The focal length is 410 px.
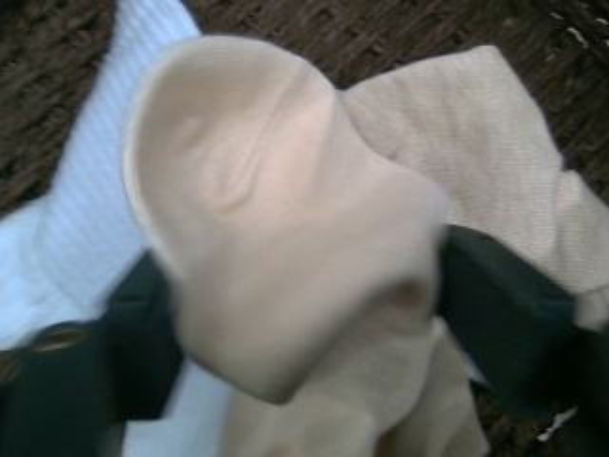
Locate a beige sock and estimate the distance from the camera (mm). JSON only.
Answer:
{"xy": [288, 237], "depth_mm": 85}

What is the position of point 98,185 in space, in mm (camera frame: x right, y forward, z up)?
(-55, 107, 11)

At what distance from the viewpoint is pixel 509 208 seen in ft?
0.435

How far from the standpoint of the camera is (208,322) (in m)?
0.074

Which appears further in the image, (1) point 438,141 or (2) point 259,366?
(1) point 438,141

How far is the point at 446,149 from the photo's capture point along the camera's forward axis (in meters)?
0.137

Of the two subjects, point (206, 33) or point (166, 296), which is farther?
point (206, 33)

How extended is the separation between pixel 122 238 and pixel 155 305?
0.049 metres

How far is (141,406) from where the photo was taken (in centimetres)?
6.9

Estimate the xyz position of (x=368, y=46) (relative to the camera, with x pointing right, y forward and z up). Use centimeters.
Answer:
(2.4, 16.0, 7.0)

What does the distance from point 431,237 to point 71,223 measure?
0.091 meters

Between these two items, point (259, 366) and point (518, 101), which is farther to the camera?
point (518, 101)

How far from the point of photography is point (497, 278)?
7.6 centimetres

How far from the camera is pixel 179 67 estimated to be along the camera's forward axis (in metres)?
0.074

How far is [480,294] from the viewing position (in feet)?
0.262

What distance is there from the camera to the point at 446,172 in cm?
13.7

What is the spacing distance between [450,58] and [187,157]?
0.095m

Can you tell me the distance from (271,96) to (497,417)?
136 millimetres

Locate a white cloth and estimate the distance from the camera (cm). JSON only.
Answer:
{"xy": [78, 248], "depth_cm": 10.8}
